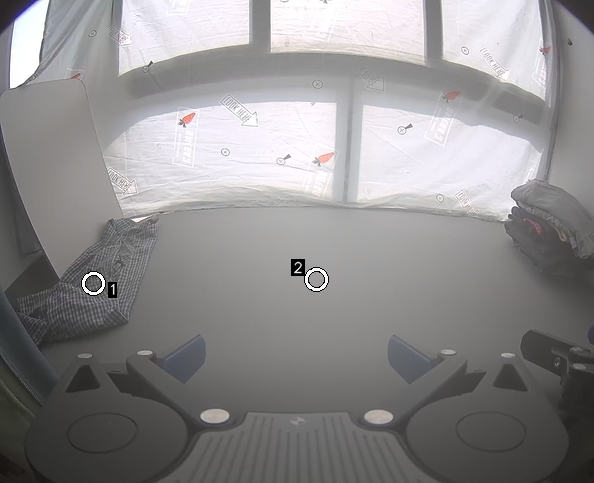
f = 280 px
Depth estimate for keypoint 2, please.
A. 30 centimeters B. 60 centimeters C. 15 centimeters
B
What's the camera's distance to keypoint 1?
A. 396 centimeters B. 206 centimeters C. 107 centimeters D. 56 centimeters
D
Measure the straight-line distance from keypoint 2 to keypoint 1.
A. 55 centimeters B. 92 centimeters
A
